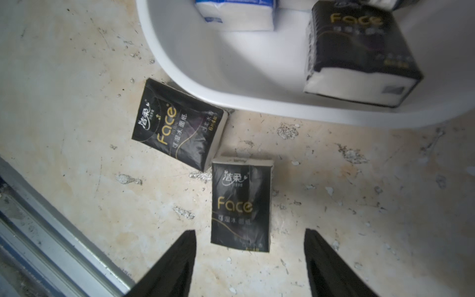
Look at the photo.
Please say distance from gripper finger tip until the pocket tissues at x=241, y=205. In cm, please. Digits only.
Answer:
2.6
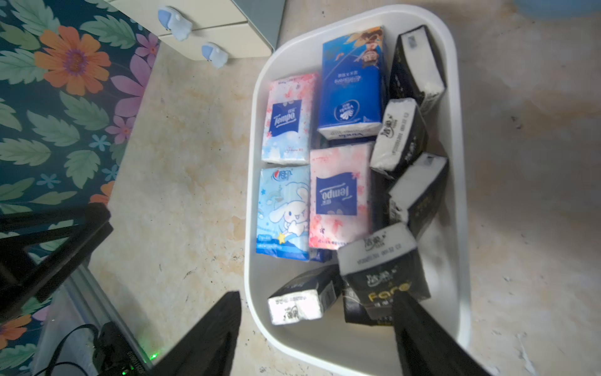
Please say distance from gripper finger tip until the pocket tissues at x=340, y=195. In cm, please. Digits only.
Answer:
7.7
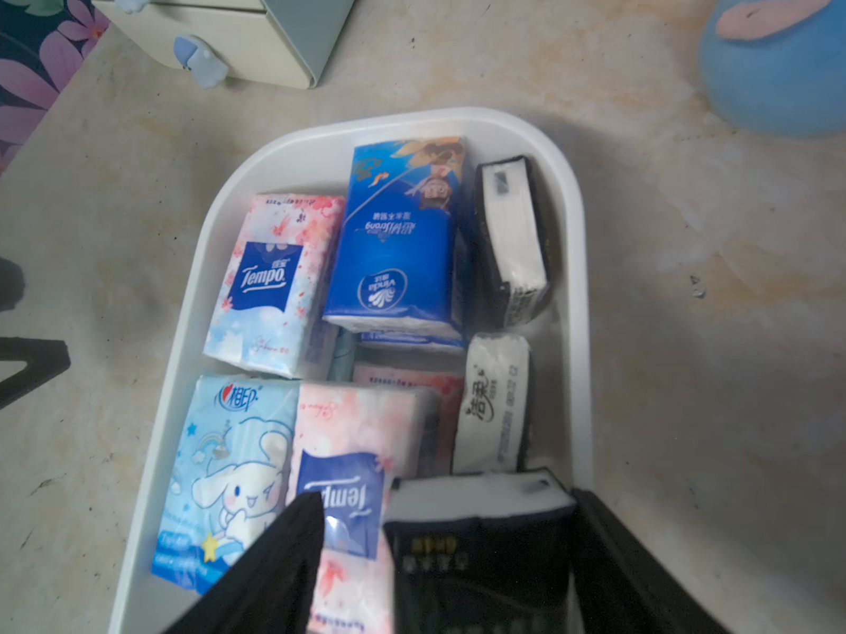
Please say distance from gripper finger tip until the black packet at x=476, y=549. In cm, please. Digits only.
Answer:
1.7
